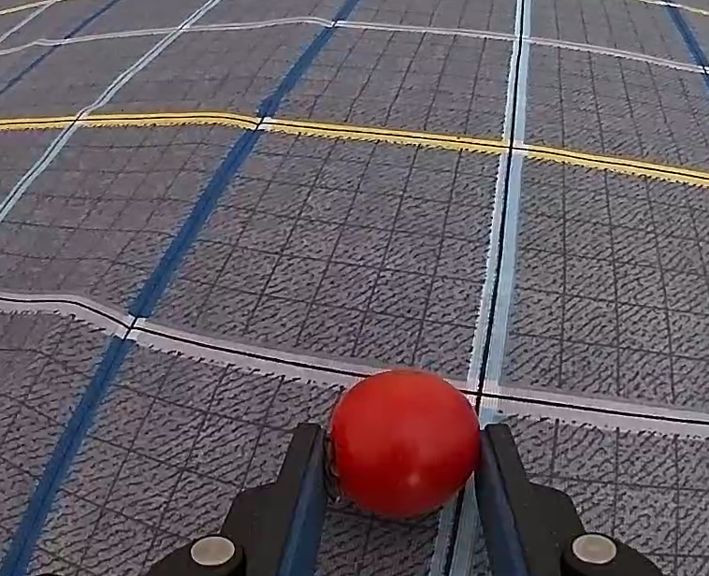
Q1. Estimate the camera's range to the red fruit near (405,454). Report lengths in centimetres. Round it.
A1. about 10 centimetres

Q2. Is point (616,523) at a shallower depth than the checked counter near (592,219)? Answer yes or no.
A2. yes

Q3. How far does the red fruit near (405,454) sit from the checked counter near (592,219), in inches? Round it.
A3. about 5 inches

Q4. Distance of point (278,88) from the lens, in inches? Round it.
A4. about 10 inches

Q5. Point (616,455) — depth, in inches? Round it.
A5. about 5 inches

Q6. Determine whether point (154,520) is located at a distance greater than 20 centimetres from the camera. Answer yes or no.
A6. no

